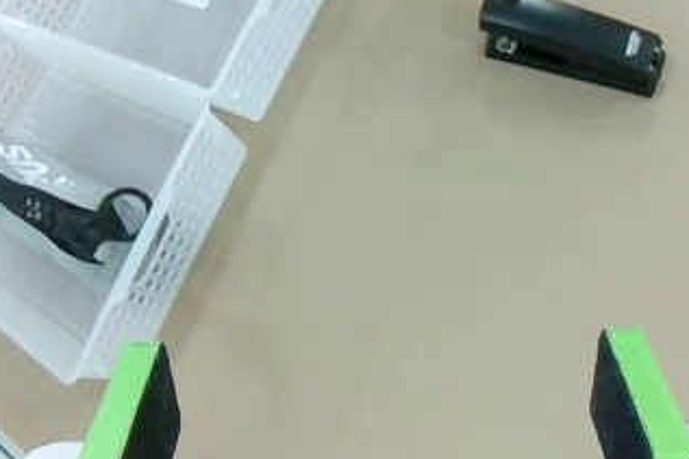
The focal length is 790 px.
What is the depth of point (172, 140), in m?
0.613
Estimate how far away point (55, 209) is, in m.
0.515
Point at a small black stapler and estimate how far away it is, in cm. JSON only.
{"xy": [572, 40], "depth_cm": 46.6}
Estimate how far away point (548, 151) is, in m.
0.493
